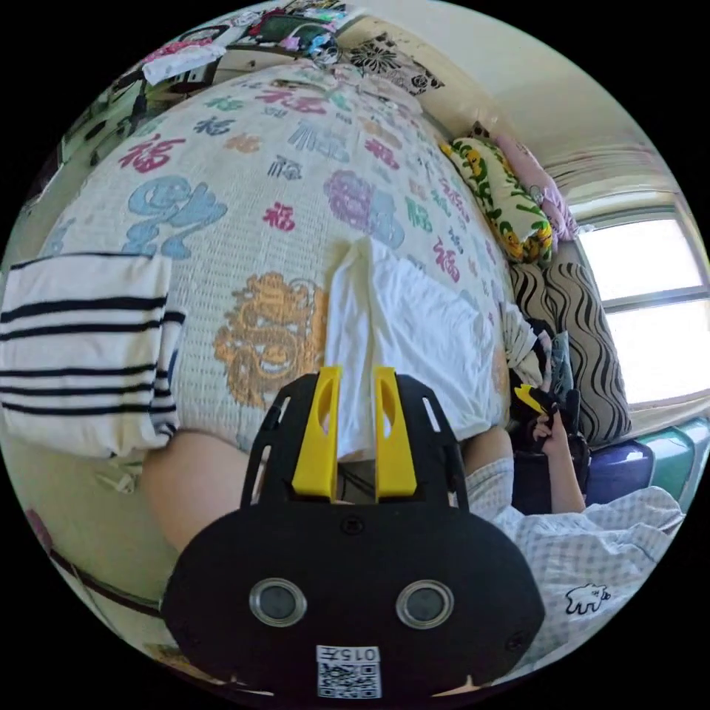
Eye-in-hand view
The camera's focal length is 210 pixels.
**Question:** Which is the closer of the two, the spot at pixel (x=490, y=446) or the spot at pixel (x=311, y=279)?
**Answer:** spot at pixel (x=311, y=279)

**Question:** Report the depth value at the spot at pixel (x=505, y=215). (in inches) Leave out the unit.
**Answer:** 30.9

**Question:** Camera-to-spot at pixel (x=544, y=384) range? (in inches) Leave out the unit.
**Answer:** 23.9

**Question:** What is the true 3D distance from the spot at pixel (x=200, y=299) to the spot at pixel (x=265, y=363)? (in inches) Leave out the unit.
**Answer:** 3.9

